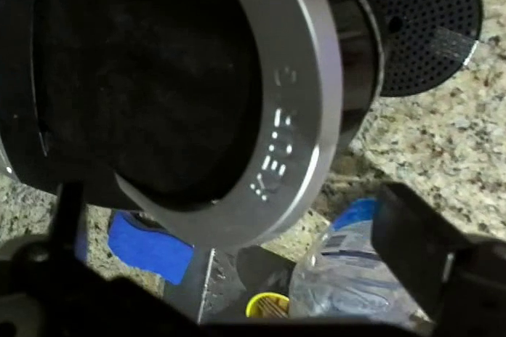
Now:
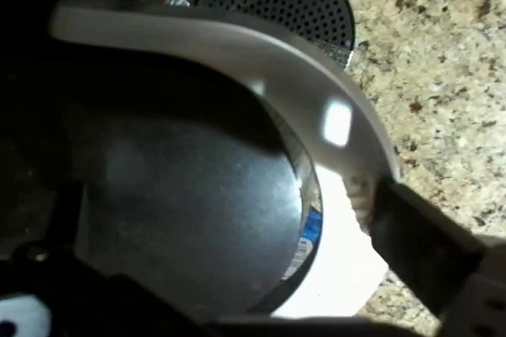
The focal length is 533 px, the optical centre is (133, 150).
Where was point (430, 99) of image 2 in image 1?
out of view
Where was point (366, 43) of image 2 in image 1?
[496, 39]
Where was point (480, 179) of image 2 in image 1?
out of view
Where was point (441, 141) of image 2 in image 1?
out of view
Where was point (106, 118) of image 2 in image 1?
[210, 2]
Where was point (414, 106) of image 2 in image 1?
out of view
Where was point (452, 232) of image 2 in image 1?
on the gripper
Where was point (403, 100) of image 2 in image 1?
out of view
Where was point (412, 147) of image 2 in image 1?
out of view
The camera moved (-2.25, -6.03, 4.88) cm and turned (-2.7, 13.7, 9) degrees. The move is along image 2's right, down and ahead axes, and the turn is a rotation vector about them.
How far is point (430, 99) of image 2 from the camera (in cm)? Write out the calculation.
In image 1: out of view, so can't triangulate
Depth ≈ 42.1 cm
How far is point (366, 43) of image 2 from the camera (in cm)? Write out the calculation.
In image 1: (496, 39)
Lens distortion: small
Without the rotation = (496, 39) rotated by (2.7, -13.7, -9) degrees = (316, -14)
Parallax in y = -14 - 43 = -57 px
Pixels from centre = -14 - 150 = -164 px
Depth = (focal length · move down - pixels from centre · move ahead) / parallax = (533 · (-6.03) - (-164) · 4.88) / (-57) = (-3213.99 - (-800.32)) / (-57) = -2413.67 / (-57) = 42.3 cm
